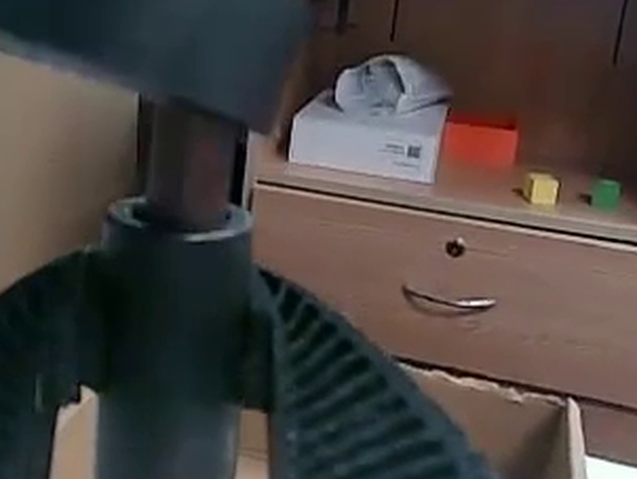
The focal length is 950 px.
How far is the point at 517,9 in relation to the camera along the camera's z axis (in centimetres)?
171.8

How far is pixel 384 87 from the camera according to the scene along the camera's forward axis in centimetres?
167.8

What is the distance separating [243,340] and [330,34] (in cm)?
163.3

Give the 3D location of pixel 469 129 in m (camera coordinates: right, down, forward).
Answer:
(0.271, -0.200, 1.754)

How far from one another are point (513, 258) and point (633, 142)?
437 mm

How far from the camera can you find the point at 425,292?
4.997 feet

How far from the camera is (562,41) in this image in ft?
5.655

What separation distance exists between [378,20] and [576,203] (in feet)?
1.592

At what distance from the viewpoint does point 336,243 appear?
151.9cm

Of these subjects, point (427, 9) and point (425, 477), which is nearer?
point (425, 477)

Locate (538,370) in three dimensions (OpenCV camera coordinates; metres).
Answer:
(0.331, 0.196, 1.532)

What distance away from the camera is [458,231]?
148.0 cm

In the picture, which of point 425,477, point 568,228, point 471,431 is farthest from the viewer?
point 568,228

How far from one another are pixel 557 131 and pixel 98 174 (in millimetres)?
841

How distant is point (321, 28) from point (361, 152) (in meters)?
0.279

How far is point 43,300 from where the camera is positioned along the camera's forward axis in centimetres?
11.9

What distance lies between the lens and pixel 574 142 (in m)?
1.792

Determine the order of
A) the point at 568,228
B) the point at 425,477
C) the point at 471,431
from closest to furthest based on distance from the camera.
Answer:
1. the point at 425,477
2. the point at 471,431
3. the point at 568,228

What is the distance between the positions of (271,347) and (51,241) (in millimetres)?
1487

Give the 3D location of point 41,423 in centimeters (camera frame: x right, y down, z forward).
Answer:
(-3.0, 2.0, 10.3)

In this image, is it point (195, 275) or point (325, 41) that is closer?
point (195, 275)

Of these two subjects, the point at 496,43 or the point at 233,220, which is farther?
the point at 496,43

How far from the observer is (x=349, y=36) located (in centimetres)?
175.3
